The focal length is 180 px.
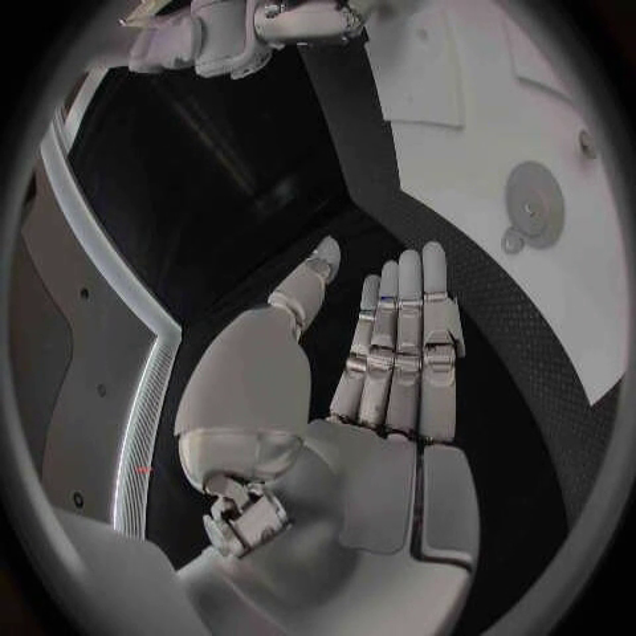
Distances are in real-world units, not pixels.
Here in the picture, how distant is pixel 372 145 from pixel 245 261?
1.29m

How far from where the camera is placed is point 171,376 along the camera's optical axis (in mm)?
1350

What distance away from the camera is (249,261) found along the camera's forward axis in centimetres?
138.0

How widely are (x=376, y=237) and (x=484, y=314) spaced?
3.267 ft

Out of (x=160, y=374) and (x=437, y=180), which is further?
(x=160, y=374)

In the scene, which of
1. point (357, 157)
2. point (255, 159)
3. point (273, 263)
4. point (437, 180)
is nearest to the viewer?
point (437, 180)

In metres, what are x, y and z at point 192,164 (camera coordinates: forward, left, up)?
(0.764, 0.757, 0.731)

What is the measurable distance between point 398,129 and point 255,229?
1202 millimetres

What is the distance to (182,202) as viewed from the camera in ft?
2.90

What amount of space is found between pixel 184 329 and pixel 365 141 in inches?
81.52

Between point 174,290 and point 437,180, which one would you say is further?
point 174,290

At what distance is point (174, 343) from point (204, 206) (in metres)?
1.21

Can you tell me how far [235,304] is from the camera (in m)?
1.41

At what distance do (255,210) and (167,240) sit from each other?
2.300 ft

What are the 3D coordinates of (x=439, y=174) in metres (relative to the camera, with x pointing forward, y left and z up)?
(0.180, -0.154, 0.153)

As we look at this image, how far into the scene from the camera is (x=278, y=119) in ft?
2.50

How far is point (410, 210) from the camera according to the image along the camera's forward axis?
296 millimetres

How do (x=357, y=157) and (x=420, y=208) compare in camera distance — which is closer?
(x=420, y=208)

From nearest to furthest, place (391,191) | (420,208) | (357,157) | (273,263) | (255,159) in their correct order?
(420,208)
(391,191)
(357,157)
(255,159)
(273,263)

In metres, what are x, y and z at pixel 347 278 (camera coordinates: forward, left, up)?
(1.012, -0.149, 0.185)

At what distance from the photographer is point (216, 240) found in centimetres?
116.3

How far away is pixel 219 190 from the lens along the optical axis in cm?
93.5

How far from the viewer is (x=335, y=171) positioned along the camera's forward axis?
42.09 inches
